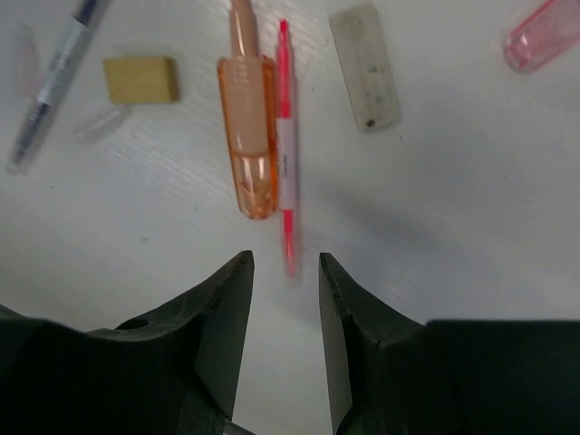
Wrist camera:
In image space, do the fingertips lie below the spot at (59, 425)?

no

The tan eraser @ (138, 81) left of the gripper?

yes

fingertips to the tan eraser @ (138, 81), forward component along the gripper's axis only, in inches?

3.2 in

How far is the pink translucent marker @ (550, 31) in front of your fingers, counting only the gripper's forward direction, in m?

0.079 m

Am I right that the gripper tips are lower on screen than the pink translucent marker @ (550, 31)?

yes

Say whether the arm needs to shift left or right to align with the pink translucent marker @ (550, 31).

right

